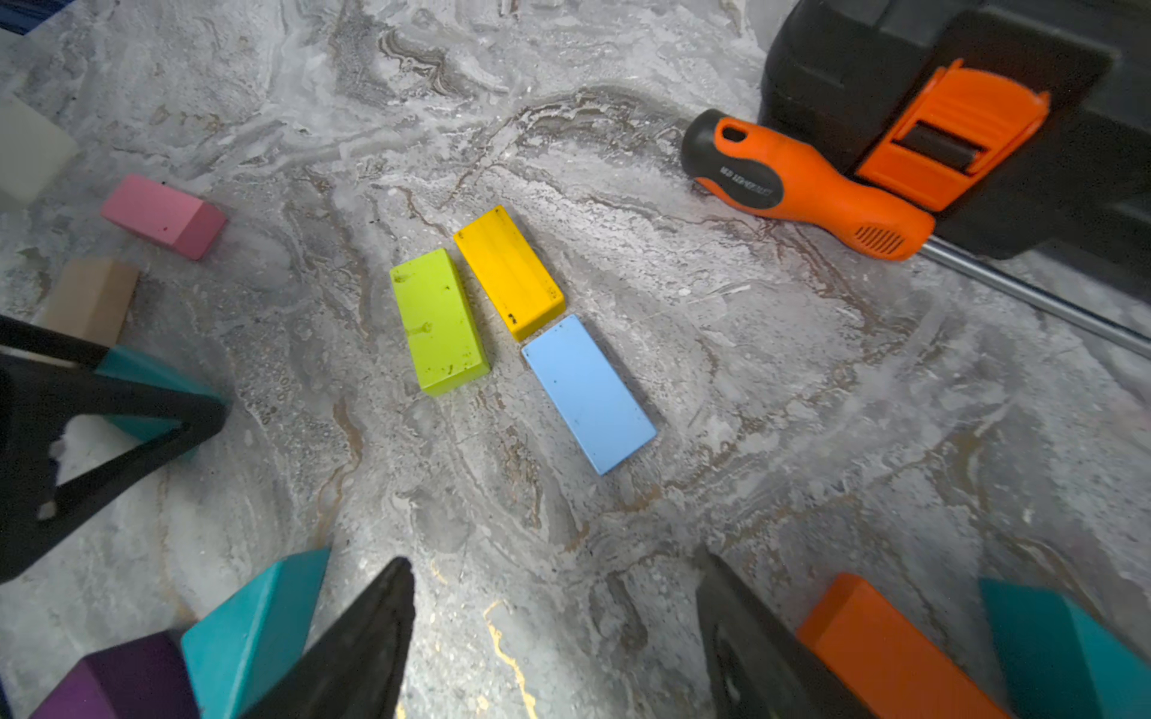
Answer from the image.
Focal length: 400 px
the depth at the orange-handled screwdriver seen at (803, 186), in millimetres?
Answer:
175 millimetres.
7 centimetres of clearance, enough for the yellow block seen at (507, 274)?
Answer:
Yep.
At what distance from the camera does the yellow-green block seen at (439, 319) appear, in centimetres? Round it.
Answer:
18 centimetres.
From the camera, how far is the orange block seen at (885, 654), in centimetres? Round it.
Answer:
13 centimetres.
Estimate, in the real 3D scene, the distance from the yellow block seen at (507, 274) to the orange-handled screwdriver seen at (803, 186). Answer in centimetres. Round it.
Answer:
14 centimetres.
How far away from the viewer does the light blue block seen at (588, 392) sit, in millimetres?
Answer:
167 millimetres.
